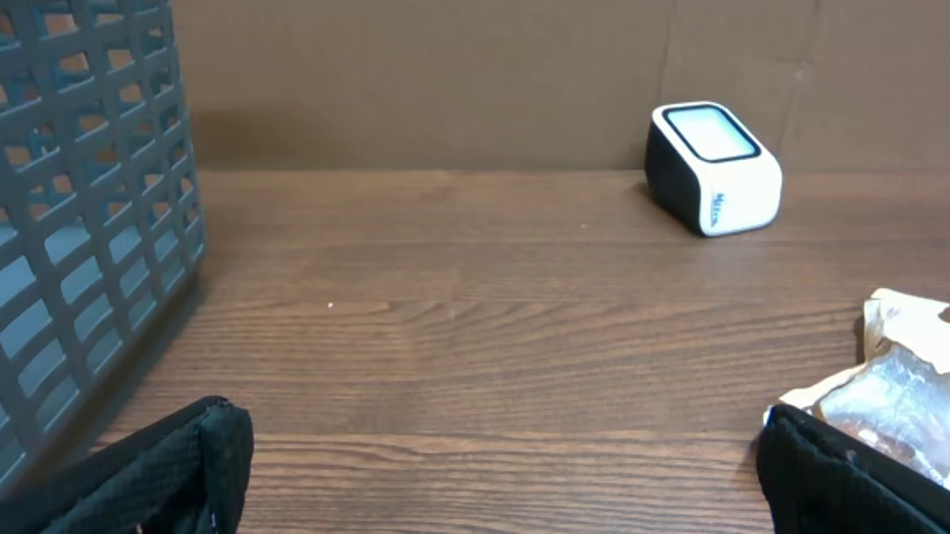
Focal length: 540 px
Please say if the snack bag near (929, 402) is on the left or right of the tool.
Going by the photo, right.

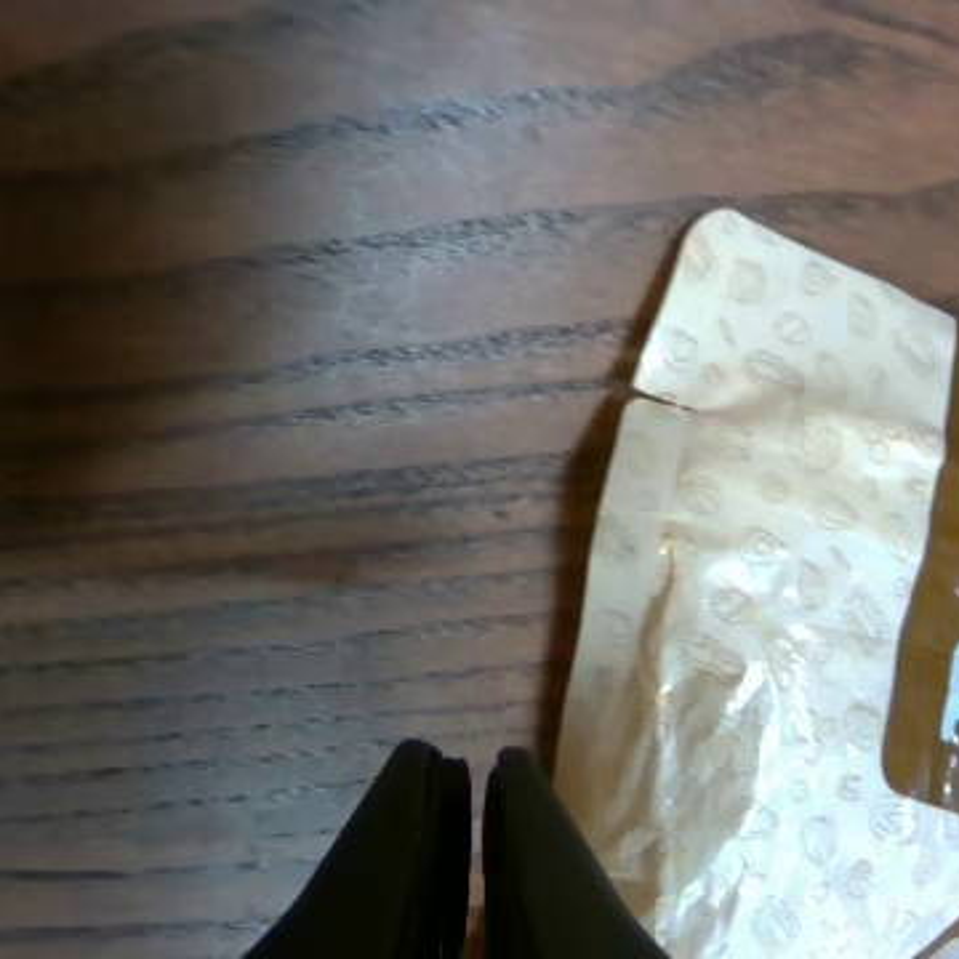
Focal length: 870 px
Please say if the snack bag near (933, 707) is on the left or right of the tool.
Going by the photo, right.

